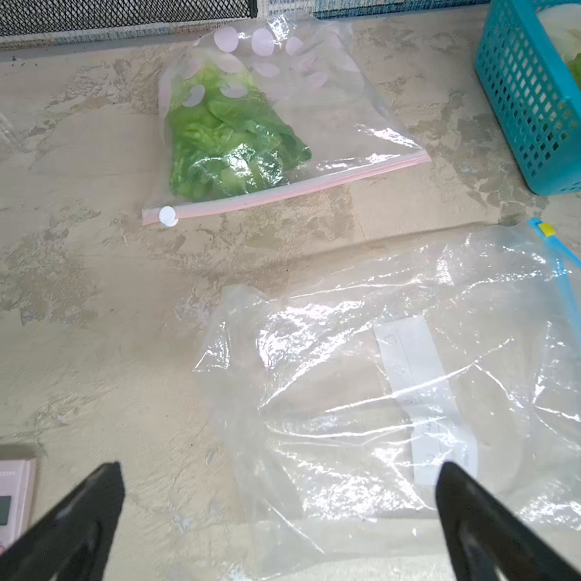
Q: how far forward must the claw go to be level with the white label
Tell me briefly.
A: That'd be 0.136 metres.
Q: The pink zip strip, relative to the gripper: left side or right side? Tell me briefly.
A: Left, judging by the image.
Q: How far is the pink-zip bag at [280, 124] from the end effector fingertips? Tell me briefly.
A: The gap is 0.268 metres.
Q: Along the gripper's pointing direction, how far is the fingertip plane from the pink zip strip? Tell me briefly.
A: Roughly 0.219 metres ahead of the tips.
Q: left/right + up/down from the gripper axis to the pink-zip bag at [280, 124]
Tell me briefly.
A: You'd move 0.001 metres right and 0.076 metres up.
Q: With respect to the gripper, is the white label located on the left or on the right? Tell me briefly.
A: Right, judging by the image.
